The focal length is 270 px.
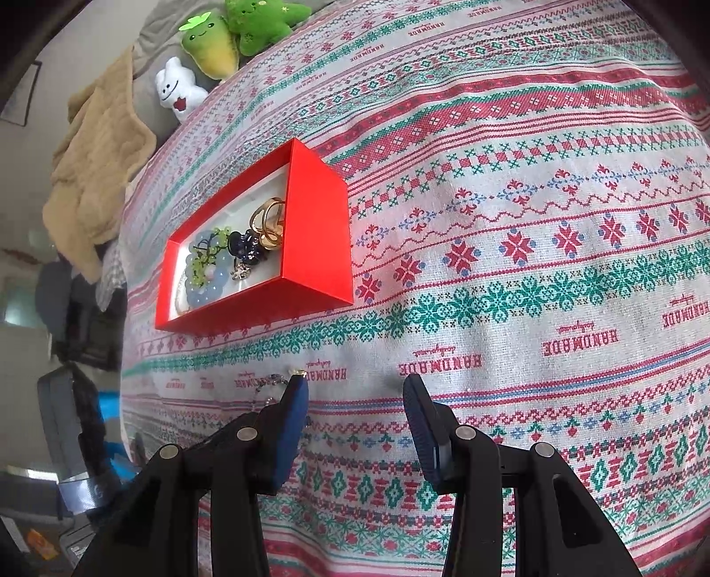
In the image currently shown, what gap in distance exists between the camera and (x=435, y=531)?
0.099 m

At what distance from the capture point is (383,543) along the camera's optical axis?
10.5 centimetres

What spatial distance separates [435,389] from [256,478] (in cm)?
9.2

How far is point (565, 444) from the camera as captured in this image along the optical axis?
8.8cm

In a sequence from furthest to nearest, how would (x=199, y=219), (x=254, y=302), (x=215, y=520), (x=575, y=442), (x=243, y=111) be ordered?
(x=243, y=111) > (x=199, y=219) > (x=254, y=302) > (x=575, y=442) > (x=215, y=520)

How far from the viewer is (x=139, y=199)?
1.457 feet

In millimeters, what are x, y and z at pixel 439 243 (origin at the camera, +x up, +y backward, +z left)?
(35, -130, -41)

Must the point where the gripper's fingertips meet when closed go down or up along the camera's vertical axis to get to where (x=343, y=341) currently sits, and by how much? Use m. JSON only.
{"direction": "up", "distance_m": 0.020}

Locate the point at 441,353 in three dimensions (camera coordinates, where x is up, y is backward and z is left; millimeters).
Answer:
(-20, -125, -40)

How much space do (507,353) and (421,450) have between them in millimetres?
62

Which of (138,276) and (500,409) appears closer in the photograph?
(500,409)

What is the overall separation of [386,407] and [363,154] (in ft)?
0.552

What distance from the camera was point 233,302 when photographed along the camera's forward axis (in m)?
0.141

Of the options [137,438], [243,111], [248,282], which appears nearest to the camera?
[248,282]

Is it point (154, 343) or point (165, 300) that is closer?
point (165, 300)

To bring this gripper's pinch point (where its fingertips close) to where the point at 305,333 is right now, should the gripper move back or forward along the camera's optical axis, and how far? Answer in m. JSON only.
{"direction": "forward", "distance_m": 0.038}

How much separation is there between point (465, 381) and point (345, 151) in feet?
0.582

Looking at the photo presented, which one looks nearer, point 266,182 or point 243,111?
point 266,182

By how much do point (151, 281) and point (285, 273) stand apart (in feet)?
1.199

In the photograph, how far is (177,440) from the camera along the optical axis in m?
0.247

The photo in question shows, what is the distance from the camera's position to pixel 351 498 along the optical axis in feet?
0.420

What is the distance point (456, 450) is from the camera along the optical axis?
0.235 feet

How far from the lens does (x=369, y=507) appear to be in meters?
0.119

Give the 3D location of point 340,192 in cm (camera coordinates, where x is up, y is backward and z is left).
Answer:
(7.9, -16.9, 1.1)

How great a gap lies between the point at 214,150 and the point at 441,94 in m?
0.326

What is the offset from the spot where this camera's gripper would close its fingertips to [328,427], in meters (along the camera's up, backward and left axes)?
(-0.031, -0.021, 0.018)

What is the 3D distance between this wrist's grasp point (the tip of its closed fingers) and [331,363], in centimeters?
3.1
